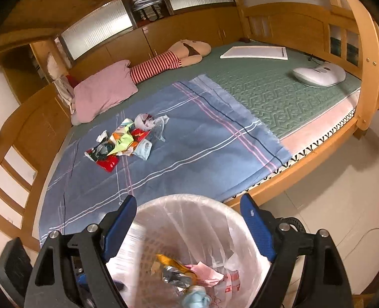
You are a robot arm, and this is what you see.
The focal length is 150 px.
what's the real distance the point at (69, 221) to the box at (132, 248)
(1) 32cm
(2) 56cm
1
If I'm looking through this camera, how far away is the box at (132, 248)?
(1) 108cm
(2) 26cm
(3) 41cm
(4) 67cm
2
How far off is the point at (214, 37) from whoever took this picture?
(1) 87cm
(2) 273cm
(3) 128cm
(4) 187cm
3
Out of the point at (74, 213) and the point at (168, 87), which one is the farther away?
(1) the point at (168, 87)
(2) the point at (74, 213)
1
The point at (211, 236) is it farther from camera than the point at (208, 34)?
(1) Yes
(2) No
2
